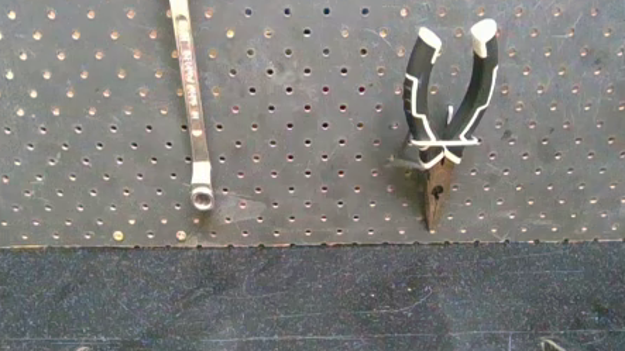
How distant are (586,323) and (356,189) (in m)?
0.184

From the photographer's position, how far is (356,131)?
34.3 cm

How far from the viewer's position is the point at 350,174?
35.7cm

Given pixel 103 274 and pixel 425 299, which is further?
pixel 103 274

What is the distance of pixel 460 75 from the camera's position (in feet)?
1.080

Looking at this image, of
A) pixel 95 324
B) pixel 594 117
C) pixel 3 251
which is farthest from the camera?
pixel 3 251

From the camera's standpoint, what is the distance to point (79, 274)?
34.6 cm

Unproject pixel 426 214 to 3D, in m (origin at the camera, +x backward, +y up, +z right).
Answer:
(-0.372, -0.032, 0.093)

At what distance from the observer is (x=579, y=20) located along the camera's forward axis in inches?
12.49

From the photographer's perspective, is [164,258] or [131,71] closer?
[131,71]

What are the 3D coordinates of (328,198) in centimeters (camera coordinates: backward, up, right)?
(-36.4, -1.8, 1.2)

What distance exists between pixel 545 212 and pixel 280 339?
0.792 ft

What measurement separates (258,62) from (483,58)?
0.481 feet

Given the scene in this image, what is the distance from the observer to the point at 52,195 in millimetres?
355

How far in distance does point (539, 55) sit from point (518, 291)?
169 mm

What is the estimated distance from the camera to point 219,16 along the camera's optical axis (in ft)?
1.007

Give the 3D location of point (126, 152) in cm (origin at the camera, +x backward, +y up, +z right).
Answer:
(-34.3, 1.7, -14.0)

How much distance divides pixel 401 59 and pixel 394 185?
3.79 inches

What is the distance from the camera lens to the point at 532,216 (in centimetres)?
37.8

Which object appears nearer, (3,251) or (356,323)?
(356,323)

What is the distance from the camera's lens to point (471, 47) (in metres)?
0.322

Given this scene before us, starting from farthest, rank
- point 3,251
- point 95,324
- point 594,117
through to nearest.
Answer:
1. point 3,251
2. point 594,117
3. point 95,324

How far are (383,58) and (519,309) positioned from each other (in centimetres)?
19.9
